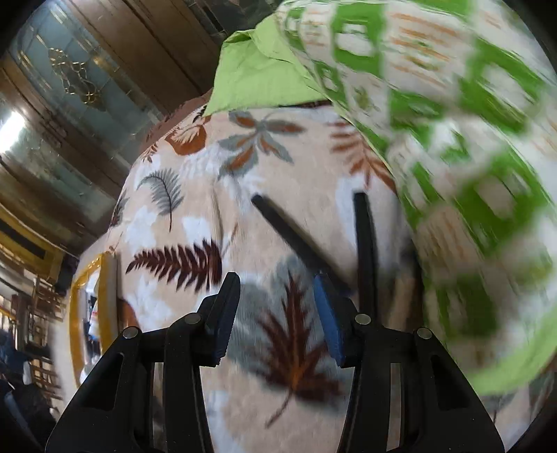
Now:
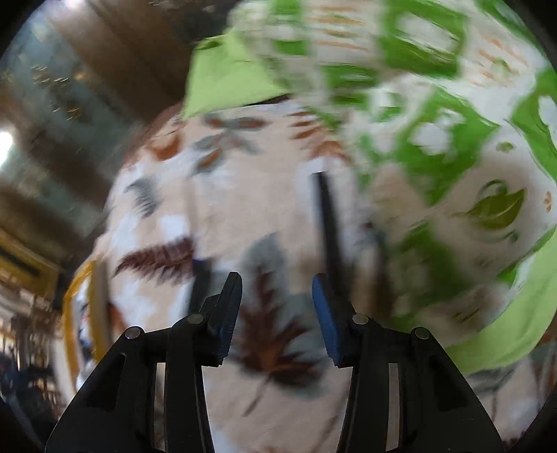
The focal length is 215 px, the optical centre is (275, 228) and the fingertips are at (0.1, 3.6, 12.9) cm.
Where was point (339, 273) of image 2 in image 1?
[373, 298]
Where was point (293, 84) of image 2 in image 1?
[348, 99]
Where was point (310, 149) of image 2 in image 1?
[350, 164]
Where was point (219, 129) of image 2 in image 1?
[249, 129]
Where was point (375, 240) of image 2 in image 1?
[414, 270]
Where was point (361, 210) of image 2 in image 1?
[403, 239]
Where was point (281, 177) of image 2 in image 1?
[318, 191]
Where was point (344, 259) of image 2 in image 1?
[378, 284]
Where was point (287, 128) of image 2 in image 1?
[326, 138]
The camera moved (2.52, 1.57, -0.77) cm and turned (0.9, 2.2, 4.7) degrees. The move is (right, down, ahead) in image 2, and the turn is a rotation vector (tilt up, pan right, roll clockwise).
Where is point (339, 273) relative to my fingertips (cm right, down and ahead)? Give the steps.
In image 1: (373, 298)
Lens distortion: too large to triangulate
Estimated depth ~ 14.9 cm
Right of the camera ~ 4.6 cm
Down from the camera ~ 3.3 cm
Offset = (right, down, depth) - fingertips = (4.6, 3.3, 14.9) - (0.1, 3.6, 12.9) = (4.5, -0.3, 2.0) cm
Between the fingers? no
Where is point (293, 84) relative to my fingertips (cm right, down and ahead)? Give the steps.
In image 1: (348, 99)
Lens distortion: too large to triangulate
Estimated depth ~ 14.3 cm
Right of the camera ~ 1.4 cm
Down from the camera ~ -11.5 cm
Offset = (right, down, depth) - fingertips = (1.4, -11.5, 14.3) - (0.1, 3.6, 12.9) = (1.3, -15.1, 1.4) cm
Between the fingers? no
